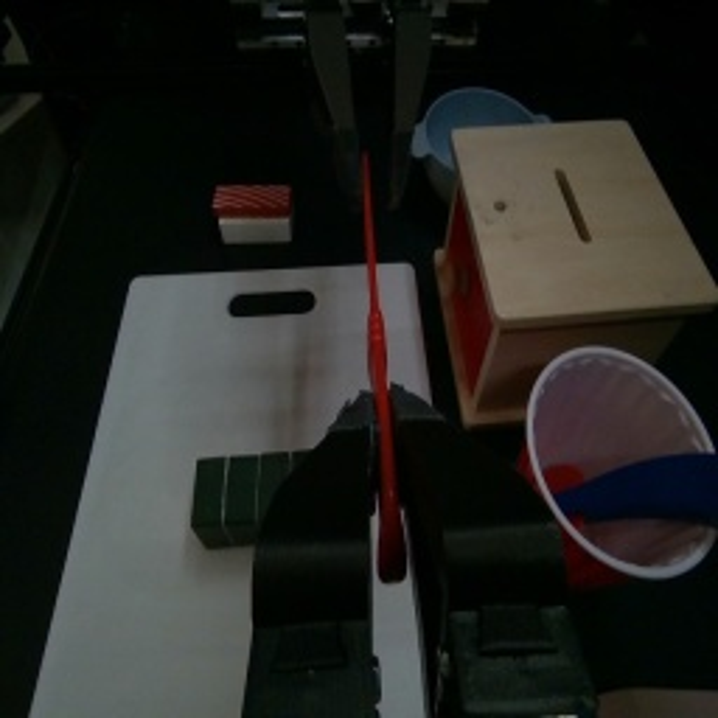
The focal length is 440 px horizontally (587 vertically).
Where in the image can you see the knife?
(371, 281)

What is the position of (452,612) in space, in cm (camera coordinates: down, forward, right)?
(3.1, 7.2, 1.5)

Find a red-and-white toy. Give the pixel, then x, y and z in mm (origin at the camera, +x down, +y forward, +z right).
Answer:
(251, 206), at (-113, 428, -108)

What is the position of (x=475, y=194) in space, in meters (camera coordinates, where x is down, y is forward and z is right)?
(-0.092, 0.324, 0.084)

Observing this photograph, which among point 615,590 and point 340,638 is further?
point 615,590

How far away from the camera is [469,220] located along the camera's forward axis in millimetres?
317

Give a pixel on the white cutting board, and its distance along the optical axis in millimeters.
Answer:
(166, 394), 368 millimeters

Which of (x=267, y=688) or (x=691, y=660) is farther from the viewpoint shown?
(x=691, y=660)

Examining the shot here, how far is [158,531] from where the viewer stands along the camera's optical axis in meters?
0.32

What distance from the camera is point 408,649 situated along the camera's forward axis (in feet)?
0.94

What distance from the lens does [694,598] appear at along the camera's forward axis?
12.06 inches

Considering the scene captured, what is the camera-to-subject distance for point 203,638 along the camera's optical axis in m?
0.29

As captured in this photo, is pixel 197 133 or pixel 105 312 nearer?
pixel 105 312

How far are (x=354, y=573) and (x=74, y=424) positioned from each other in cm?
36.6

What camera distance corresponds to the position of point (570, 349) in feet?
1.00

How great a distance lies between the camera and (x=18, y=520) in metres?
0.32

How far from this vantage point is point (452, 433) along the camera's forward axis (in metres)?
0.10

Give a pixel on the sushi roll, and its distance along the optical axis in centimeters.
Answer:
[239,497], 29.1 centimeters

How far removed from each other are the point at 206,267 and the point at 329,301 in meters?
0.13

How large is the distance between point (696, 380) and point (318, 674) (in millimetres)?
444

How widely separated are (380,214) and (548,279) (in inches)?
8.76
